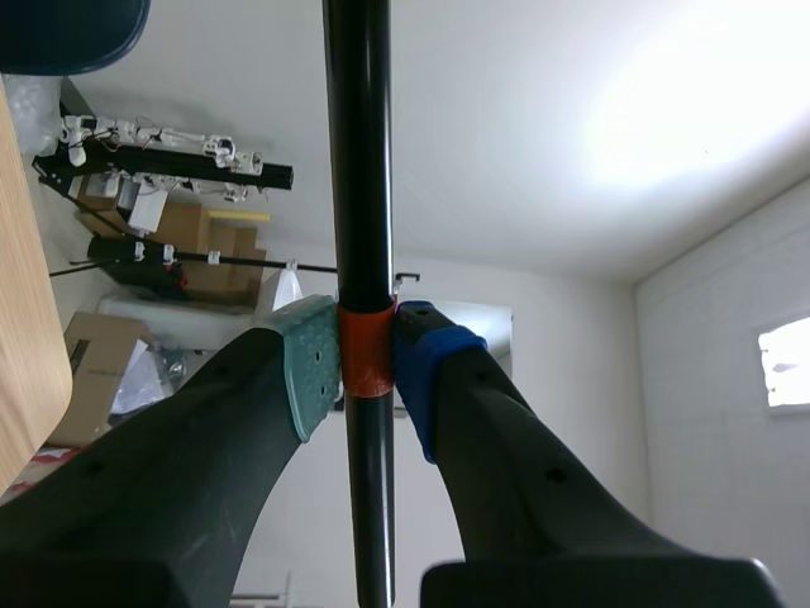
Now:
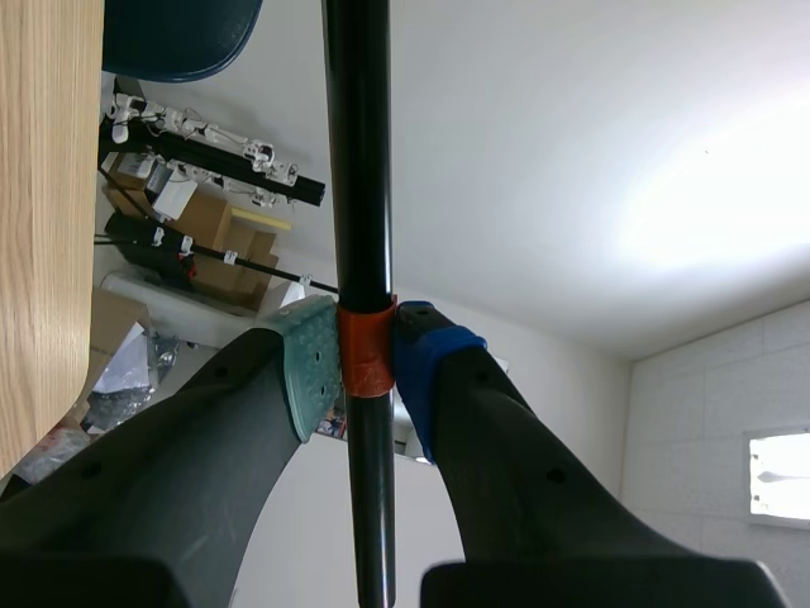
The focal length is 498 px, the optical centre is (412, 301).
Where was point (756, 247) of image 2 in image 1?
[732, 143]
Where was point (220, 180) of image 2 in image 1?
[189, 183]
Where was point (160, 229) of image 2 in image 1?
[139, 244]
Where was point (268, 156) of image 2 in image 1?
[229, 149]
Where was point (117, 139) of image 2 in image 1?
[75, 163]
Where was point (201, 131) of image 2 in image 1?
[157, 137]
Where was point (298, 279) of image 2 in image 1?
[285, 265]
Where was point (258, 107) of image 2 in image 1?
[208, 101]
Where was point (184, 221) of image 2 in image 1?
[162, 231]
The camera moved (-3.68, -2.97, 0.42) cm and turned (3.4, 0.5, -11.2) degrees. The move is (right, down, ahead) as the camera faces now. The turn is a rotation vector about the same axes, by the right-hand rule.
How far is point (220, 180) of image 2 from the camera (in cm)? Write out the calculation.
Same point in image 1: (189, 183)
Lens distortion: small
Corrected for the turn = (189, 183) rotated by (-3.4, -0.5, 11.2) degrees = (211, 172)
Parallax in x = 211 - 220 = -9 px, too small to triangulate
Depth ≈ 181.7 cm
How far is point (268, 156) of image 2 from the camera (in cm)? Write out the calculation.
Same point in image 1: (229, 149)
Lens distortion: small
Corrected for the turn = (229, 149) rotated by (-3.4, -0.5, 11.2) degrees = (257, 148)
Parallax in x = 257 - 268 = -11 px
Pixels from centre = 257 - 412 = -155 px
Depth = (focal length · move right - pixels from centre · move ahead) / parallax = (498 · (-3.68) - (-155) · 0.42) / (-11) = (-1832.64 - (-65.1)) / (-11) = -1767.54 / (-11) = 160.7 cm
